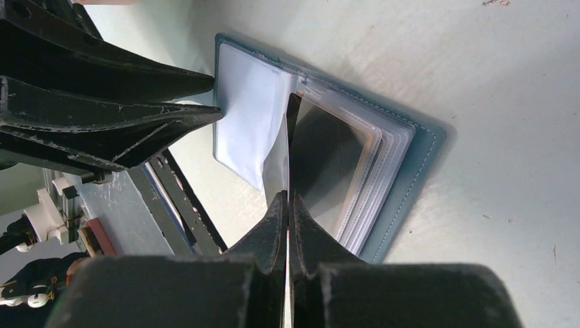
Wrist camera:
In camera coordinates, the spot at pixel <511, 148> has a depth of 11.8 cm.
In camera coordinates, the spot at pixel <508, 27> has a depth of 10.7 cm.
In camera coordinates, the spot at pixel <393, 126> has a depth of 14.2 cm.
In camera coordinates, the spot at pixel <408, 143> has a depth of 14.2 cm.
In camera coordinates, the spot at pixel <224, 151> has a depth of 23.9 cm.
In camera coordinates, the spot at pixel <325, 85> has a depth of 16.3 cm.
